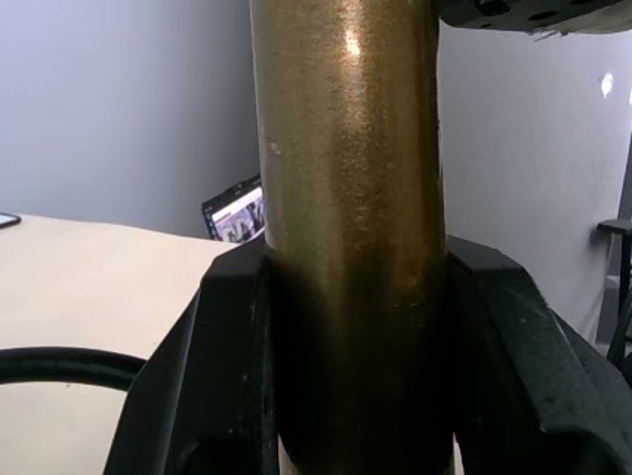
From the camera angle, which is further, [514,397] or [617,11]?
[617,11]

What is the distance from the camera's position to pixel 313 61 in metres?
0.074

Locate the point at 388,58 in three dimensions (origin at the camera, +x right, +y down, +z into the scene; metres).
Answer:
(0.009, -0.023, 0.074)

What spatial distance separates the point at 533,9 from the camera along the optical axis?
121 mm

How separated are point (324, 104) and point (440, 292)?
29 mm

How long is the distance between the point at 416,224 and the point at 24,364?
9.0 cm

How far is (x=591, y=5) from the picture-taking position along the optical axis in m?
0.123

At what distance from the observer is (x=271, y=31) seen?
77mm

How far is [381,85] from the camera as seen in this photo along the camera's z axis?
0.242 ft

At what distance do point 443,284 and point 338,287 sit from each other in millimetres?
15

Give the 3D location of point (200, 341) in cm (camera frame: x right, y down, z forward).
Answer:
(-1.3, 1.2, 6.8)

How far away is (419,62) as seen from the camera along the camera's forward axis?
0.076 meters

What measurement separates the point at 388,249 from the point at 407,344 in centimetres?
1.3

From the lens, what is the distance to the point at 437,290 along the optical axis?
79 mm

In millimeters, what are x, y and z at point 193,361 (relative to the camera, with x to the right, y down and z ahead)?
(-14, 14, 65)

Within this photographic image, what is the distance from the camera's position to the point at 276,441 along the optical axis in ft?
0.257

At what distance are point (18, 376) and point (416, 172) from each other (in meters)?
0.096

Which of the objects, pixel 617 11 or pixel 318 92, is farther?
pixel 617 11

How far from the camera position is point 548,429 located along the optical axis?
0.190ft

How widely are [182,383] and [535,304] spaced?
0.139ft
